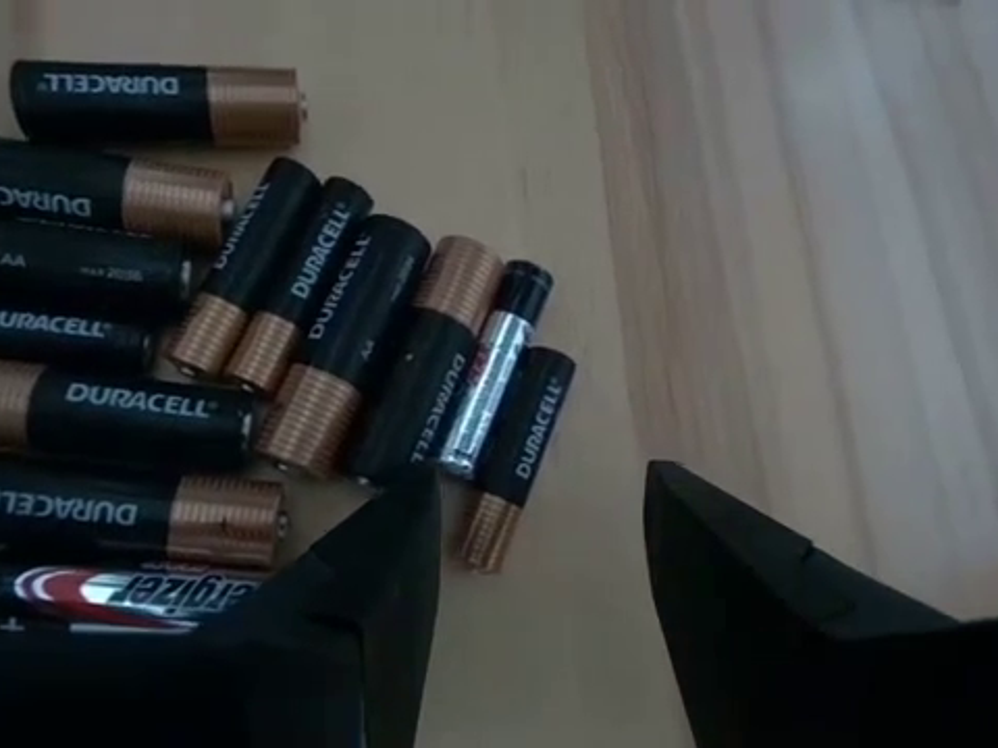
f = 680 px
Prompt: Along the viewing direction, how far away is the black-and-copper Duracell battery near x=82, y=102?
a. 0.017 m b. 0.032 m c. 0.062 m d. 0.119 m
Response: d

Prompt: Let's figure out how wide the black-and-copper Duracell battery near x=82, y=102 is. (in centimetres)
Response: 1.3 cm

